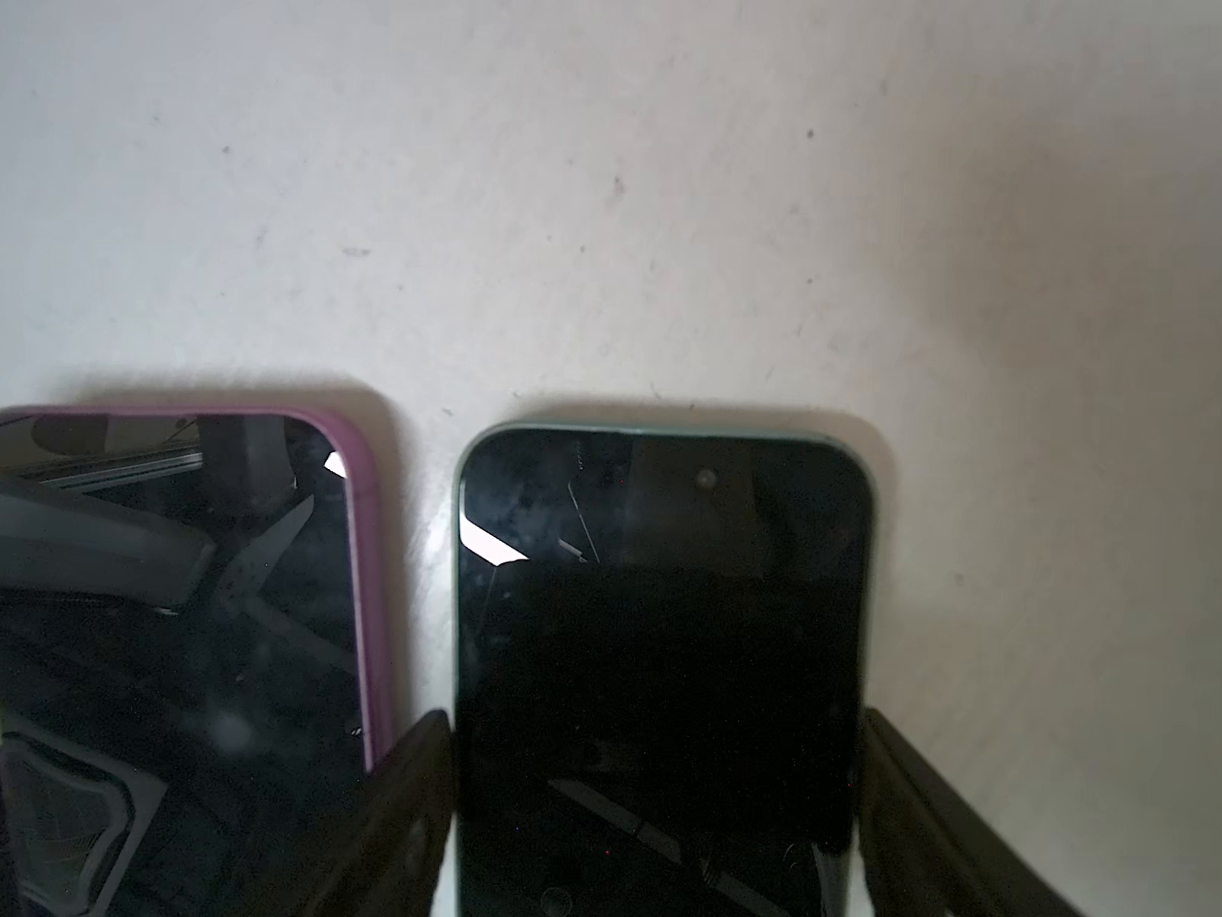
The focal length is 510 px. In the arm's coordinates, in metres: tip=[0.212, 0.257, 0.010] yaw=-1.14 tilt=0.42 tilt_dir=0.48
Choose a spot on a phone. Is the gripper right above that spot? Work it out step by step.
Phone: at (662, 558)
Spot straight below the gripper: (648, 743)
Offset right in the image ~ 0.003 m
Offset up in the image ~ 0.033 m
Image right, in the arm's axes = (cos(yaw), sin(yaw)) = (cos(-1.14), sin(-1.14)) = (0.418, -0.909)
Image up, in the arm's axes = (-sin(yaw), cos(yaw)) = (0.909, 0.418)
Move = offset right * image right + offset up * image up = 0.003 * (0.418, -0.909) + 0.033 * (0.909, 0.418) = (0.031, 0.011) m
New position = tip + move = (0.212, 0.257) + (0.031, 0.011) = (0.243, 0.268) m
Distance to move = sqrt(0.031**2 + 0.011**2) = 0.033 m
Lined up (within 0.02 m)? 0.033 >= 0.02, so no
